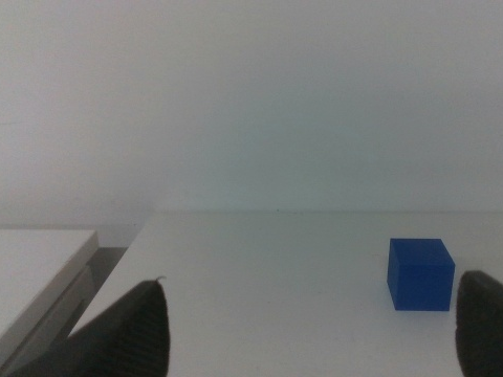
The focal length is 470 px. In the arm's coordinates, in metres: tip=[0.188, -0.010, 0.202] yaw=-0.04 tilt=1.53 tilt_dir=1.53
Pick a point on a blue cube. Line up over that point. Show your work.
Blue cube: at (420, 265)
Where the gripper would land: below the picture
Offset right in the picture ≈ 0.113 m
Offset up in the picture ≈ 0.271 m
Picture right, in the arm's axes = (cos(yaw), sin(yaw)) = (cos(-0.04), sin(-0.04)) = (0.999, -0.040)
Picture up, in the arm's axes = (-sin(yaw), cos(yaw)) = (0.040, 0.999)
Move = offset right × picture right + offset up × picture up = 0.113 × (0.999, -0.040) + 0.271 × (0.040, 0.999) = (0.124, 0.266) m
Goal = tip + move = (0.188, -0.010) + (0.124, 0.266) = (0.312, 0.256) m
Length of the move = √(0.124² + 0.266²) = 0.293 m
Lined up already (within 0.02 m)? 0.293 ≥ 0.02, so no
